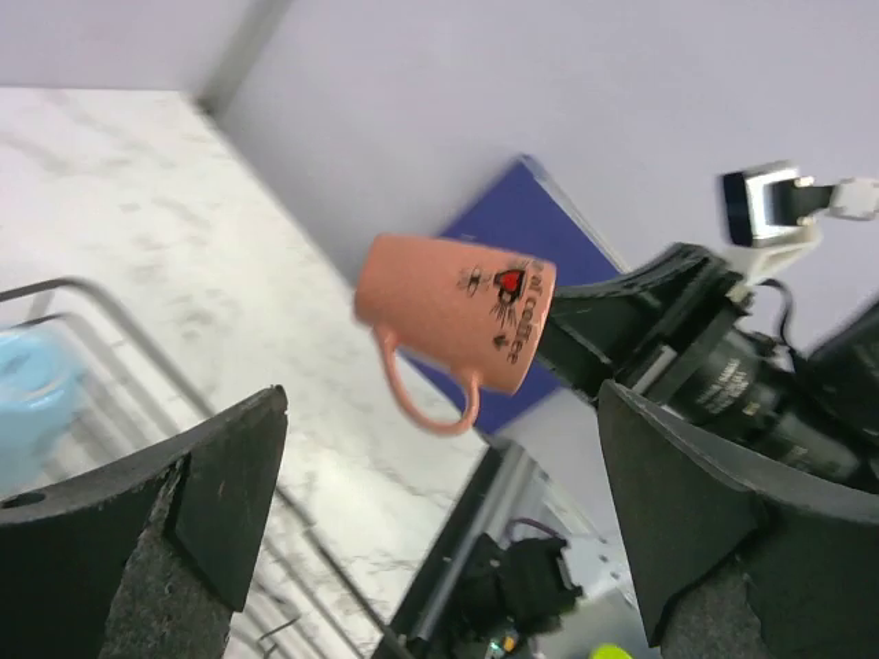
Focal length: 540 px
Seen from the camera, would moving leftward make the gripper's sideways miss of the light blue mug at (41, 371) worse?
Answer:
no
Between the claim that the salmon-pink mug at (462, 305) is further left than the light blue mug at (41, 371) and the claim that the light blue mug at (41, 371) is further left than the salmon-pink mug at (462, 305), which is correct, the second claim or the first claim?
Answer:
the second claim
